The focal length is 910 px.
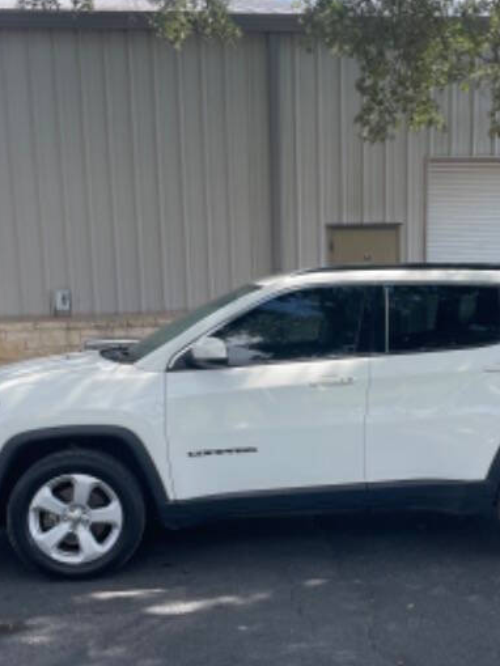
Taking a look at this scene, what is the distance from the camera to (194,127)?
13.3 m

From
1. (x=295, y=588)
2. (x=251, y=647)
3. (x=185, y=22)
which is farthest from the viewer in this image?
(x=185, y=22)

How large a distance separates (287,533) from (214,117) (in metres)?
8.50

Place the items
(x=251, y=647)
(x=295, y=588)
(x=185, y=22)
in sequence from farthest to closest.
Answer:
1. (x=185, y=22)
2. (x=295, y=588)
3. (x=251, y=647)

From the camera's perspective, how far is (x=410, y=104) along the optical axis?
10.9m

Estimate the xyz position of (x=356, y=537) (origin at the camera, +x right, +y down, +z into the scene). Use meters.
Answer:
(0.72, 1.38, 6.02)

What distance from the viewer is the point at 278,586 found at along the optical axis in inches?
202

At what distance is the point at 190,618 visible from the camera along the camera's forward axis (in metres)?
4.68

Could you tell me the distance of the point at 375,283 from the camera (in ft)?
18.2

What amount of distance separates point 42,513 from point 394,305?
2.41 meters

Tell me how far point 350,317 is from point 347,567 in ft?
5.01

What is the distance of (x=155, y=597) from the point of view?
4984 millimetres

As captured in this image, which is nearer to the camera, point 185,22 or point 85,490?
point 85,490

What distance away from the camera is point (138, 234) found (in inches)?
527

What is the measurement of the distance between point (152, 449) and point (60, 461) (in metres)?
0.52

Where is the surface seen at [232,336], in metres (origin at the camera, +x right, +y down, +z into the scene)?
(-0.10, 0.03, 5.39)

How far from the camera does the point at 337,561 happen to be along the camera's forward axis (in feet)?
18.2

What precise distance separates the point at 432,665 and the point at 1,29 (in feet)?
37.5

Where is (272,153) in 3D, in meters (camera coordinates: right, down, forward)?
(0.35, -2.59, 13.50)

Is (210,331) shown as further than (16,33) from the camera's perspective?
No

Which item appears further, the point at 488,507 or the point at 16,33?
the point at 16,33

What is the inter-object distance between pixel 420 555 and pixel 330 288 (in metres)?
1.78

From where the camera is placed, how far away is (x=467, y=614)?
4.62 m
